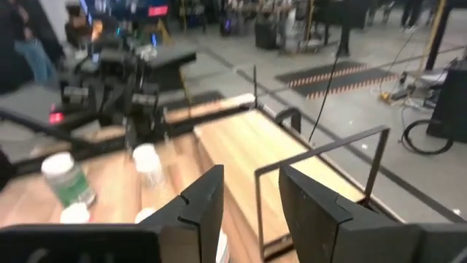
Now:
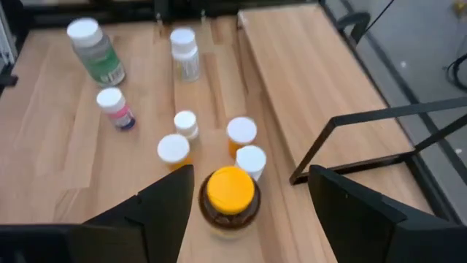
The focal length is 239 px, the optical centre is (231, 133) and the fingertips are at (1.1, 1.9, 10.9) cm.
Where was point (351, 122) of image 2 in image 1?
[272, 168]
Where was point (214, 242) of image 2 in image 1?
out of view
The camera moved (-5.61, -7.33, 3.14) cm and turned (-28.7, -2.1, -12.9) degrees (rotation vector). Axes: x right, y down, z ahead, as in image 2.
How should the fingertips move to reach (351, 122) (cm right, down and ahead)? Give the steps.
In image 1: (272, 168)
Lens distortion: small
Corrected for the turn = (272, 168) rotated by (28.7, 2.1, 12.9) degrees = (288, 55)
Disparity in y = 55 − 122 = -67 px
Pixels from centre = 55 − 133 = -78 px
Depth = (focal length × move down − pixels from centre × move ahead) ÷ disparity = (239 × (-7.33) − (-78) × 3.14) ÷ (-67) = (-1751.87 − (-244.92)) ÷ (-67) = -1506.95 ÷ (-67) = 22.5 cm
Right of the camera = (x − centre x) × depth ÷ focal length = (351 − 231) × 22.5 ÷ 239 = 11.3 cm
Down from the camera = (y − centre y) × depth ÷ focal length = (122 − 133) × 22.5 ÷ 239 = -1.0 cm
From the fingertips = (right, down, depth) − fingertips = (11.3, -1.0, 22.5) − (1.1, 1.9, 10.9) = (10.2, -2.9, 11.6) cm
Would the fingertips close on that exact spot? no
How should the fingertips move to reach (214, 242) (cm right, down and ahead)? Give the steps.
In image 1: out of view, so can't triangulate
Depth by eye ≈ 33.8 cm
Right of the camera ≈ -2.5 cm
Down from the camera ≈ 15.6 cm
From the fingertips = (right, down, depth) − fingertips = (-2.5, 15.6, 33.8) − (1.1, 1.9, 10.9) = (-3.6, 13.7, 22.9) cm
Would the fingertips close on that exact spot? no
